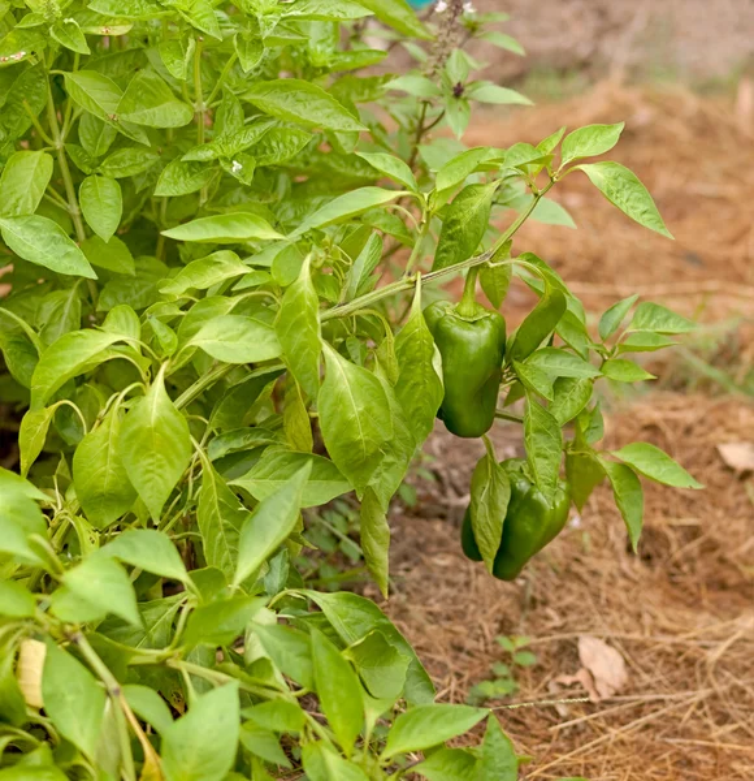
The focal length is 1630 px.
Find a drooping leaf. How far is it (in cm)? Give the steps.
Location: (155, 447)
Edges: (155, 520), (163, 369)
Size in pixels = √((163 - 155)² + (520 - 369)²) = 151 px
Real size ≈ 9.3 cm
Distance from the camera = focal length · real size / size in pixels = 1630 · 9.3 / 151 = 100.4 cm
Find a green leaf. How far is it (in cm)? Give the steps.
Location: (417, 374)
Edges: (417, 284), (421, 443)
Size in pixels = √((421 - 417)² + (443 - 284)²) = 159 px
Real size ≈ 10.4 cm
Distance from the camera = focal length · real size / size in pixels = 1630 · 10.4 / 159 = 106.6 cm
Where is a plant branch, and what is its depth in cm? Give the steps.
Location: (433, 275)
Edges: (321, 319), (553, 184)
Size in pixels = √((553 - 321)² + (319 - 184)²) = 268 px
Real size ≈ 17.8 cm
Distance from the camera = focal length · real size / size in pixels = 1630 · 17.8 / 268 = 108.3 cm
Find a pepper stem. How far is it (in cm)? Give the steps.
Location: (468, 294)
Edges: (464, 316), (473, 266)
Size in pixels = √((473 - 464)² + (316 - 266)²) = 51 px
Real size ≈ 3.6 cm
Distance from the camera = focal length · real size / size in pixels = 1630 · 3.6 / 51 = 115.1 cm
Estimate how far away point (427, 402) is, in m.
1.078
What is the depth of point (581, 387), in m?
1.187
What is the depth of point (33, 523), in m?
0.970
